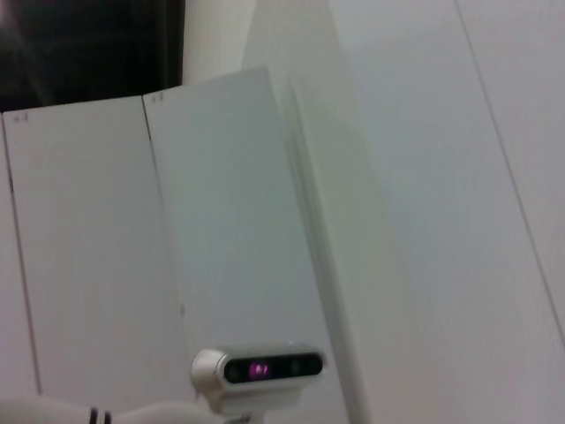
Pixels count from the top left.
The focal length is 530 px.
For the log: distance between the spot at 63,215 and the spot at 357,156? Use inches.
About 32.2 in

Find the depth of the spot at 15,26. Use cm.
About 342.1 cm

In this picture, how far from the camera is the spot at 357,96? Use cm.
About 97.0 cm

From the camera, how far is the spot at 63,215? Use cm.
About 140.0 cm

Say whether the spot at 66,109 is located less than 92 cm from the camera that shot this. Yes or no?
No

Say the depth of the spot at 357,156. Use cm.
About 102.5 cm

